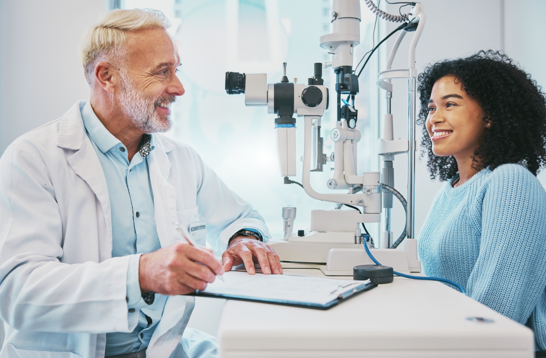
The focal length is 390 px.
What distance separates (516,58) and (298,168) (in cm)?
126

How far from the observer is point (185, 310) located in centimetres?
116

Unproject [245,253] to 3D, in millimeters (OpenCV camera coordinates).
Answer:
(-71, 191, 1009)

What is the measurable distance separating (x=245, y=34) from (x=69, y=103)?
3.28ft

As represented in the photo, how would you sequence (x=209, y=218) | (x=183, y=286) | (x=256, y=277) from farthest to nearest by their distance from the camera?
(x=209, y=218)
(x=256, y=277)
(x=183, y=286)

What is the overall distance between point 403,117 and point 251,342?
5.94 feet

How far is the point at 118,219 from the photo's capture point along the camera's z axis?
1.12 meters

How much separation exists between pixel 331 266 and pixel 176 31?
1.74m

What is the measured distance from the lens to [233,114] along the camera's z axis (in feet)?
7.20

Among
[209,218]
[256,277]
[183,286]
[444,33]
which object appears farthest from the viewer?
[444,33]

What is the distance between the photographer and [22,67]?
1.96m

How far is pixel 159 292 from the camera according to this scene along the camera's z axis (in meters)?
0.77

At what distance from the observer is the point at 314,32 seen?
2260 millimetres

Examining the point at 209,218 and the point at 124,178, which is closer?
the point at 124,178

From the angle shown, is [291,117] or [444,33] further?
[444,33]

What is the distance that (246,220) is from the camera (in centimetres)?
138

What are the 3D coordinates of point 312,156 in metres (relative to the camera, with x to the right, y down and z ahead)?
(0.13, -0.07, 1.30)

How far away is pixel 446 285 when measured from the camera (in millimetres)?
851

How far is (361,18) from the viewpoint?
231 centimetres

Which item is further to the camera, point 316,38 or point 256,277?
point 316,38

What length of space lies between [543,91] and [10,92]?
253cm

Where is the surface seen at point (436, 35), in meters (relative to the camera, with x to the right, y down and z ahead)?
(0.88, -0.77, 2.12)

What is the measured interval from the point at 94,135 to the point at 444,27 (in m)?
1.86
